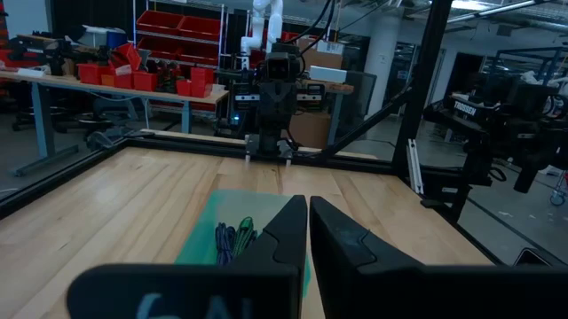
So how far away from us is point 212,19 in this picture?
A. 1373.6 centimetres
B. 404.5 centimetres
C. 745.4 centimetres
B
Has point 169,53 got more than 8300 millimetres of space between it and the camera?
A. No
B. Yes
A
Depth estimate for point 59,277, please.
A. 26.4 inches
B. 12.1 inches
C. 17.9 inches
B
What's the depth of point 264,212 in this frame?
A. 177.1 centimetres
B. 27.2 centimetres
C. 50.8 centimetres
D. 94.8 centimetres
C
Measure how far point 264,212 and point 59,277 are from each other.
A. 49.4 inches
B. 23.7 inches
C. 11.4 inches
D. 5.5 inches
C
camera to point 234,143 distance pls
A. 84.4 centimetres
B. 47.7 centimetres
A
